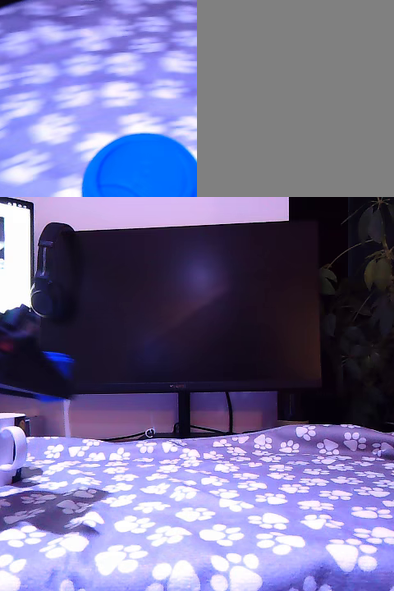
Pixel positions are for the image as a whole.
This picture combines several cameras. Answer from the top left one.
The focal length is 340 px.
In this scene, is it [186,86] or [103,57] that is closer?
[186,86]

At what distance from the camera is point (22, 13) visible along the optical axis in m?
0.38

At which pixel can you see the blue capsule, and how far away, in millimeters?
(143, 192), 86 millimeters

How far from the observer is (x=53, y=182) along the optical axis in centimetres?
25.1

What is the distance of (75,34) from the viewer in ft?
1.21

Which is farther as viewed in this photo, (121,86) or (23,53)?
(23,53)

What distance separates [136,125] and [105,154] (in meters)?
0.19

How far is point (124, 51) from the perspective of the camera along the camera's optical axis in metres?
0.36

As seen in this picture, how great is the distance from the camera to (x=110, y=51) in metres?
0.36

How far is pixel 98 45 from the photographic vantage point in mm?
365

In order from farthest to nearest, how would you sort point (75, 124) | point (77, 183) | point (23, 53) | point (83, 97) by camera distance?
point (23, 53)
point (83, 97)
point (75, 124)
point (77, 183)

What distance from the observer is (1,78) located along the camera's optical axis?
0.34m

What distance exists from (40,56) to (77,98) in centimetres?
7.1

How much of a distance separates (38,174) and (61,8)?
216 millimetres

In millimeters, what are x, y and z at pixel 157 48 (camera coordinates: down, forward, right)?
(-54, 358, 63)

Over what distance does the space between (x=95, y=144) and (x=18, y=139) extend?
0.06 metres

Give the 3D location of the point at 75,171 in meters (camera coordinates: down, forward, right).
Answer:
(0.056, 0.257, -0.018)

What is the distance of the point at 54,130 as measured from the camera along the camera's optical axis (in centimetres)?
28.7
